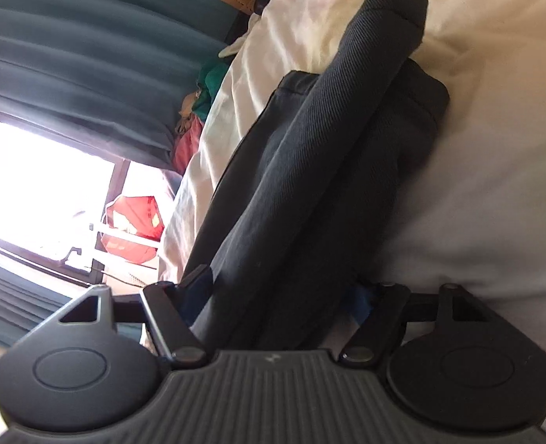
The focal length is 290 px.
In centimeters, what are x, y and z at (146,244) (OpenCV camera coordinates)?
(-57.1, 10.8, 123.3)

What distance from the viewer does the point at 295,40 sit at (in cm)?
31.1

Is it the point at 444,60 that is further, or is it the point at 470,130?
the point at 444,60

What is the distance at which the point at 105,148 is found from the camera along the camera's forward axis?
1162 mm

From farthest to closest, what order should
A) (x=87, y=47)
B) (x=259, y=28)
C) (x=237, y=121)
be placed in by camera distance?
(x=87, y=47)
(x=259, y=28)
(x=237, y=121)

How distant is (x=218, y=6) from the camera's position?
121.9 cm

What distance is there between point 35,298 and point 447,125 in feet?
6.95

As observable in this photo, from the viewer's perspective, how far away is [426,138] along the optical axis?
115 millimetres

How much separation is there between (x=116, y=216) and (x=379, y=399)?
4.433 ft

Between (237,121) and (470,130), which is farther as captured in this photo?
(237,121)

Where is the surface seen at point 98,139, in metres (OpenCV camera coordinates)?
(-0.817, -0.372, 1.138)

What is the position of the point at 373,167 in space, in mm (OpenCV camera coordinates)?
(40, -22, 110)

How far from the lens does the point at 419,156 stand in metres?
0.12

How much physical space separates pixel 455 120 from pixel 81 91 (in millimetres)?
1567

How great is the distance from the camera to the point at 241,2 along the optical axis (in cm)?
109.4

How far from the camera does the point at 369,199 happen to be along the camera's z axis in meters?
0.11

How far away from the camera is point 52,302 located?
1.42 m

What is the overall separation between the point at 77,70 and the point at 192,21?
2.149 feet

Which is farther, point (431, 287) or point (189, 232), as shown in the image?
point (189, 232)

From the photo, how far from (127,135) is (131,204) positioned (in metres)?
0.33

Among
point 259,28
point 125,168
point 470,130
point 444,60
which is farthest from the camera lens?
point 125,168

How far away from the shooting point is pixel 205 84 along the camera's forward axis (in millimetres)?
978

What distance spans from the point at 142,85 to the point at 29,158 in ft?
2.96
